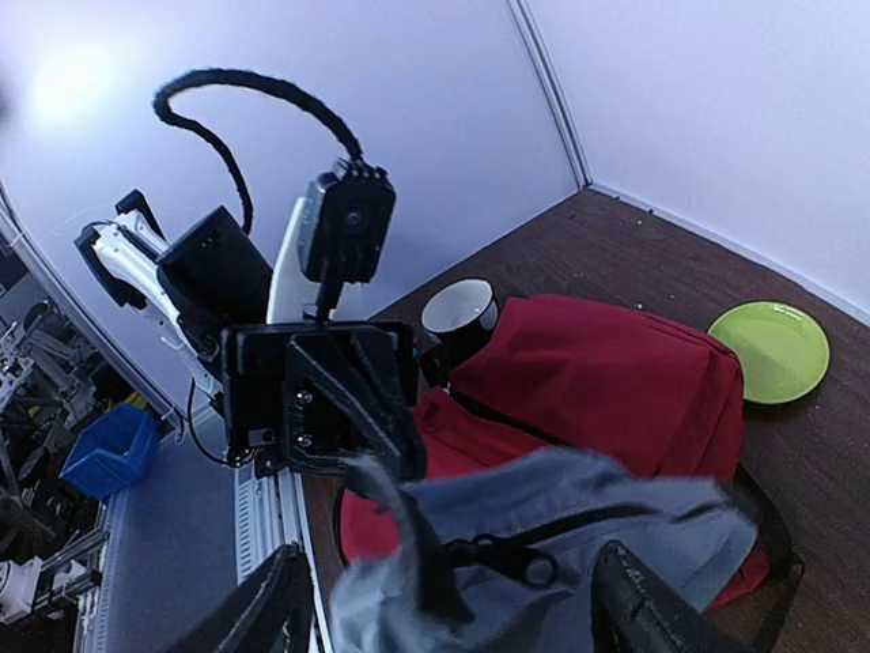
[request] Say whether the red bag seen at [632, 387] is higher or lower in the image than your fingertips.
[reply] higher
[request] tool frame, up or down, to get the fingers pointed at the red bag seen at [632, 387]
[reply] down
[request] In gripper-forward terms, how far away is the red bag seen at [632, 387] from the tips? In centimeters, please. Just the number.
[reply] 24.6
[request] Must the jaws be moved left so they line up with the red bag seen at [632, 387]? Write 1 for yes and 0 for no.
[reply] 0
